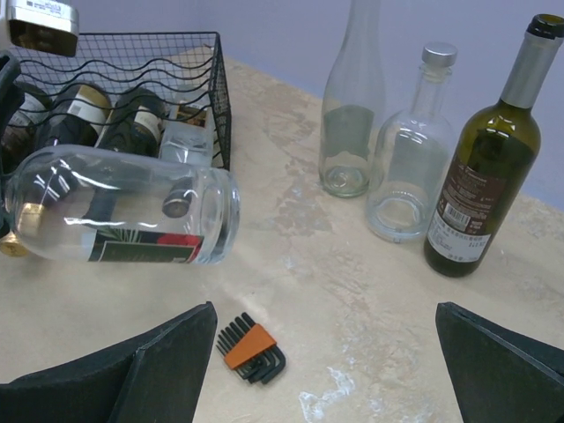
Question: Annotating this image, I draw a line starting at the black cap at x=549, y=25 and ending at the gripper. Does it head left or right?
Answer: left

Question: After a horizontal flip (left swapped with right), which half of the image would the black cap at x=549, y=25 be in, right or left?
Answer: left

